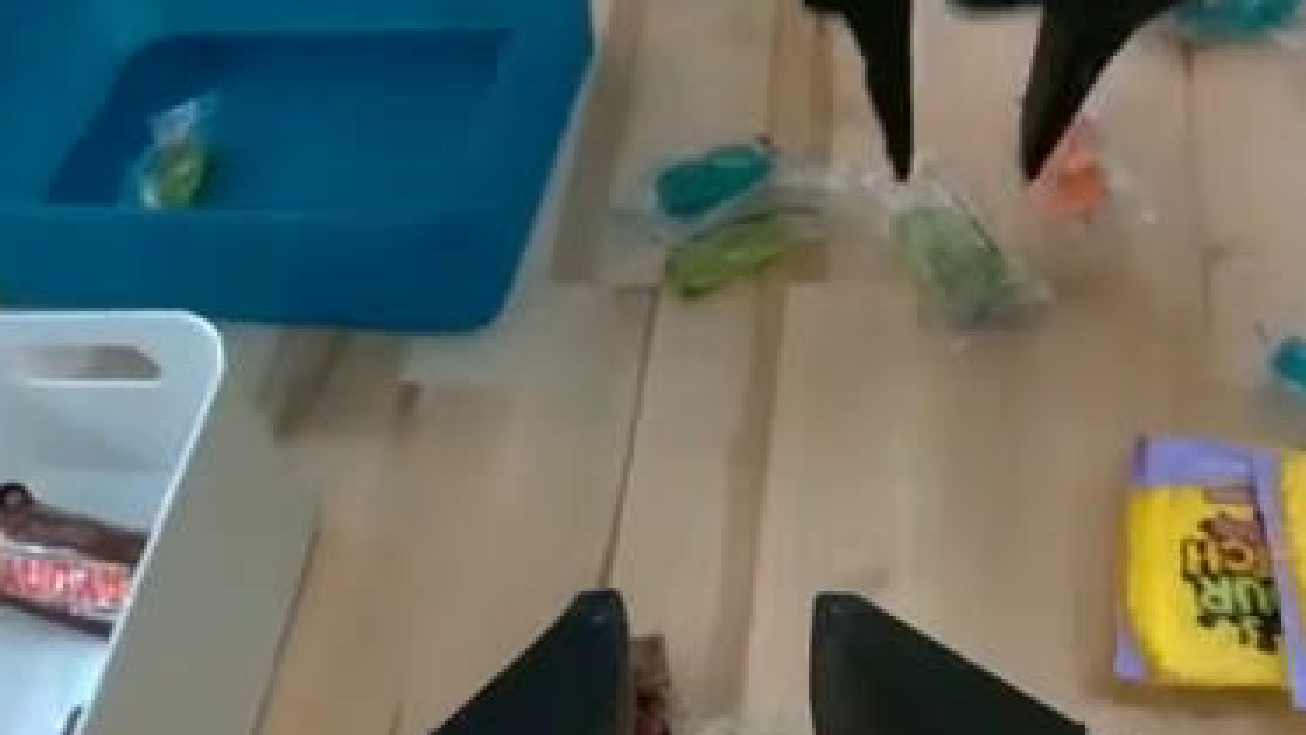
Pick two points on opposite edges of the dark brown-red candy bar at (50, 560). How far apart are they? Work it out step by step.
Actual span ~ 3.2 cm
Edges: (32, 610), (69, 512)
Apparent span = sqrt((69 - 32)**2 + (610 - 512)**2) = 105 px
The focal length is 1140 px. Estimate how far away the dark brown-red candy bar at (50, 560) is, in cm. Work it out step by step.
Depth = focal length * actual span / apparent span = 1140 * 3.2 / 105 = 34.7 cm
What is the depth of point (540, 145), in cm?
41.6
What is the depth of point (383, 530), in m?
0.366
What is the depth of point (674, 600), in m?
0.333
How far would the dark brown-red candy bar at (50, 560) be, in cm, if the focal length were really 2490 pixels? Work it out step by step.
Depth = focal length * actual span / apparent span = 2490 * 3.2 / 105 = 75.9 cm
